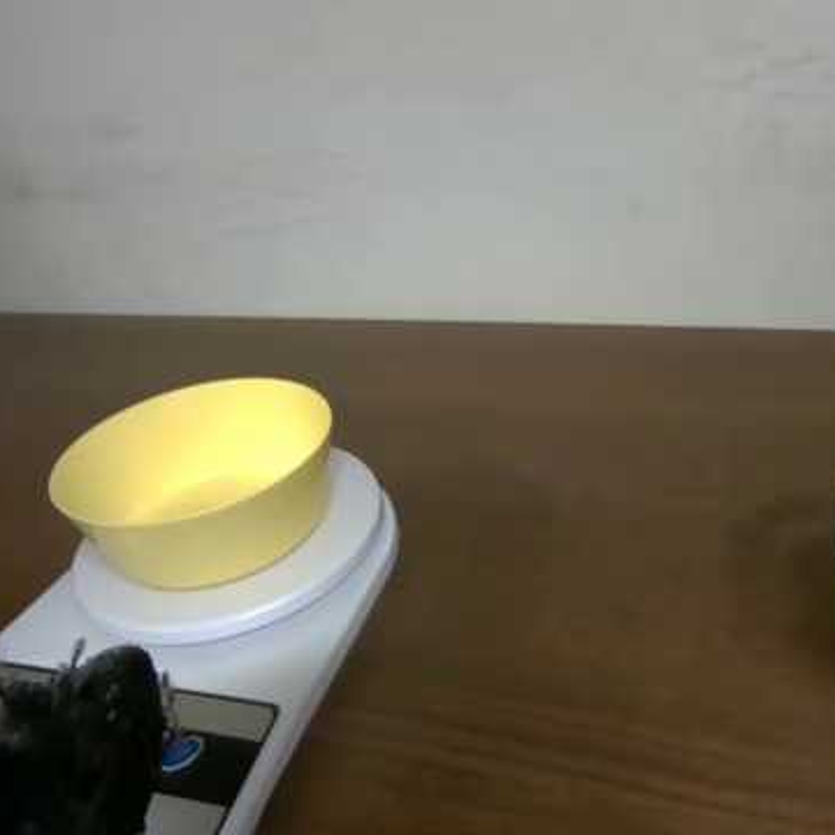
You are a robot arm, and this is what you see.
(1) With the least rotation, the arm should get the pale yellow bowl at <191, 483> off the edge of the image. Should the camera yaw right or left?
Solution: Right.
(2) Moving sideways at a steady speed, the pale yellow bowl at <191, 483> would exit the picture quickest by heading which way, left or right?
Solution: Left.
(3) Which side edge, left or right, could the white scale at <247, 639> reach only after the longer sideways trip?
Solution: Right.
